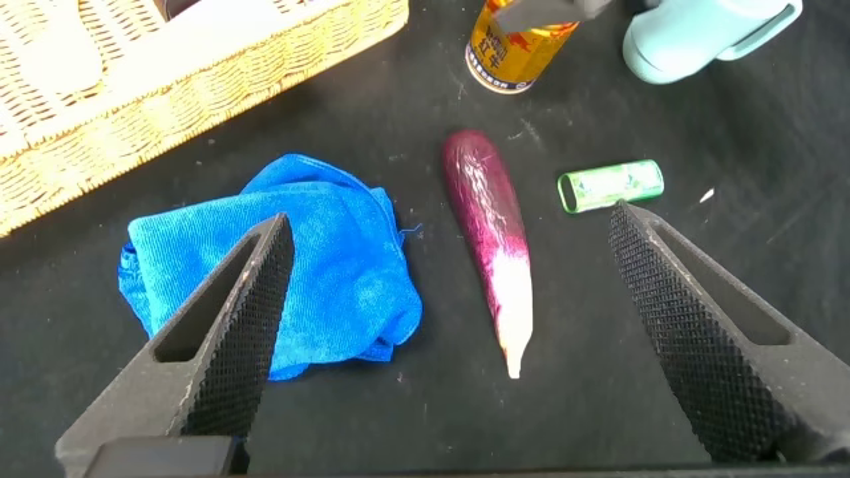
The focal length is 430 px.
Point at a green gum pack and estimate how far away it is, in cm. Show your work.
Pixel: (591, 187)
Edges: (561, 195), (661, 174)
Size in pixels = √((661 - 561)² + (195 - 174)²) = 102 px
Actual size ≈ 8.5 cm
Distance = focal length × actual size / size in pixels = 430 × 8.5 / 102 = 35.8 cm
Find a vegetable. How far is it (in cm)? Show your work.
Pixel: (485, 203)
Edges: (461, 131), (529, 337)
Size in pixels = √((529 - 461)² + (337 - 131)²) = 217 px
Actual size ≈ 14.9 cm
Distance = focal length × actual size / size in pixels = 430 × 14.9 / 217 = 29.5 cm
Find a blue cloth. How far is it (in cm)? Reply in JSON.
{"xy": [352, 310], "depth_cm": 24.0}
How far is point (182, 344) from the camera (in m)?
0.081
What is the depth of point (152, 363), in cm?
7.5
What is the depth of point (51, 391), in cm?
23.8
